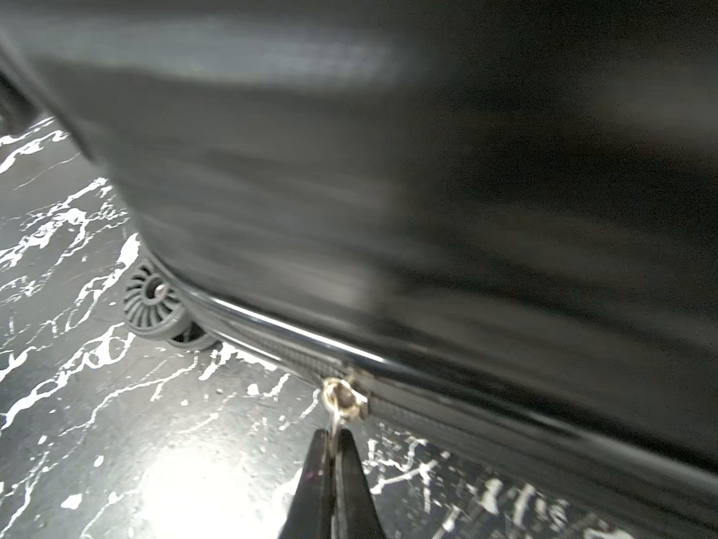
Q: The spot at pixel (233, 351) and the spot at pixel (406, 481): which is further from the camera?
A: The spot at pixel (233, 351)
Q: Which is at less depth: the spot at pixel (35, 194) or the spot at pixel (403, 476)?
A: The spot at pixel (403, 476)
Q: Of the spot at pixel (107, 257) and the spot at pixel (61, 422), which is a longer way from the camera?
A: The spot at pixel (107, 257)
Q: In this picture, how far from the camera is the spot at pixel (309, 389)? (Unit: centimetres)
A: About 18 centimetres
Q: Determine the distance from the spot at pixel (61, 422) to the spot at pixel (403, 476). (Unit: centimetres)
A: About 21 centimetres
